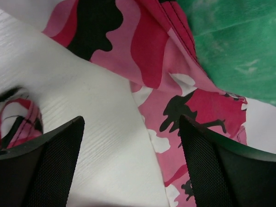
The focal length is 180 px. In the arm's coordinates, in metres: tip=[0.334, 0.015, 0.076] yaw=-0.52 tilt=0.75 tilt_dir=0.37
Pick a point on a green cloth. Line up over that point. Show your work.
Green cloth: pixel (230, 36)
Going straight down, the gripper lands at: (100, 97)
Gap right in the image ~ 0.085 m
Gap up in the image ~ 0.065 m
Image right, in the arm's axes = (cos(yaw), sin(yaw)) = (cos(-0.52), sin(-0.52)) = (0.868, -0.497)
Image up, in the arm's axes = (-sin(yaw), cos(yaw)) = (0.497, 0.868)
Move = gap right * image right + gap up * image up = 0.085 * (0.868, -0.497) + 0.065 * (0.497, 0.868) = (0.106, 0.014) m
New position = tip + move = (0.334, 0.015) + (0.106, 0.014) = (0.440, 0.029) m
Length of the move = sqrt(0.106**2 + 0.014**2) = 0.107 m
Lined up already (within 0.02 m)? 0.107 >= 0.02, so no
